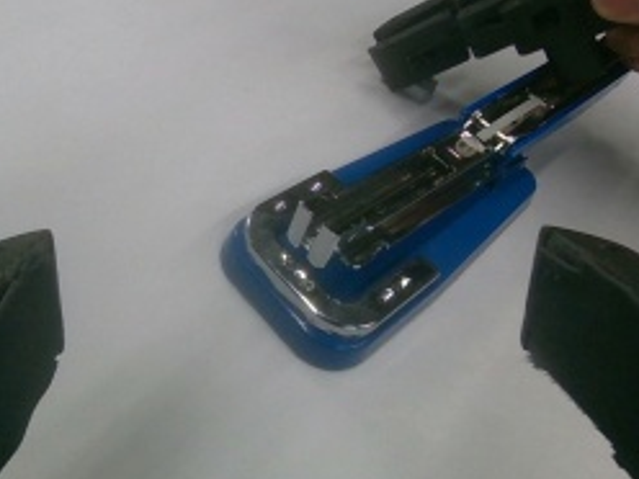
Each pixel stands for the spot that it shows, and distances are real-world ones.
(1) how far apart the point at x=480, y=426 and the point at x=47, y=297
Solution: About 134 millimeters
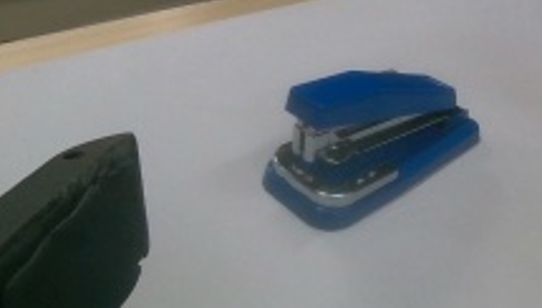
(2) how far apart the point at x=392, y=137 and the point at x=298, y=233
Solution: About 72 millimeters
